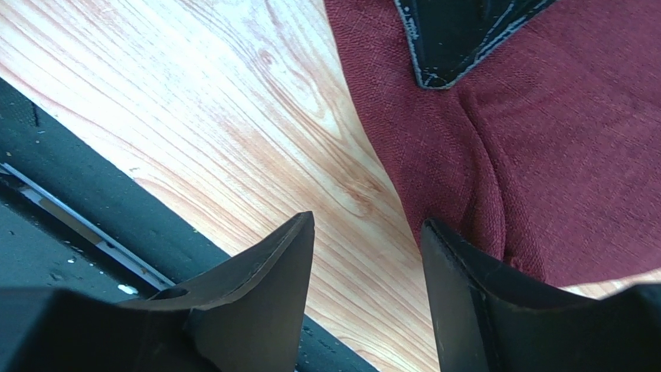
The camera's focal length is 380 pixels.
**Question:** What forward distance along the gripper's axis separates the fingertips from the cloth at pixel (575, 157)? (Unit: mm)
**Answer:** about 34 millimetres

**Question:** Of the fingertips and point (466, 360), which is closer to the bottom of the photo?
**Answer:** point (466, 360)

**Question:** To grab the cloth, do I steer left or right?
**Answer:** right

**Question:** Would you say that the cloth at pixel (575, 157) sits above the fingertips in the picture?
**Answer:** yes

